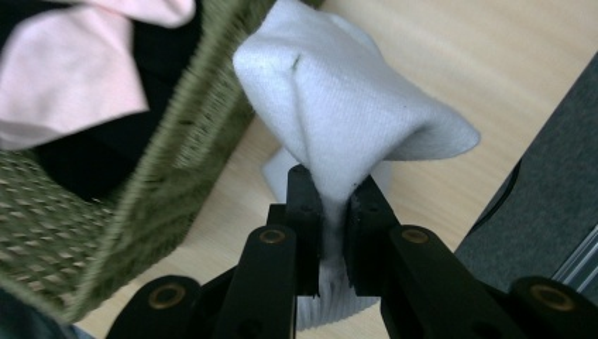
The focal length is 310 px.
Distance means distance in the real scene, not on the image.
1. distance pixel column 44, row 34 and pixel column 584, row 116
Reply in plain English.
Just about 109.3 cm.
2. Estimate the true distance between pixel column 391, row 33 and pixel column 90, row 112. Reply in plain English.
I get 24.0 cm.
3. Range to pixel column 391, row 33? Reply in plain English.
Depth: 23.0 cm.
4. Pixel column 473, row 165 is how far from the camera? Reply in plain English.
Its depth is about 23.4 cm.
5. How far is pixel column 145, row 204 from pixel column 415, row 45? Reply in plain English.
Best guess: 21.1 cm.
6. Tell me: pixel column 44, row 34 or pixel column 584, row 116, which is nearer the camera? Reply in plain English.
Should be pixel column 44, row 34.
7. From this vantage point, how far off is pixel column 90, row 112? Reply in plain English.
The depth is 23.9 cm.
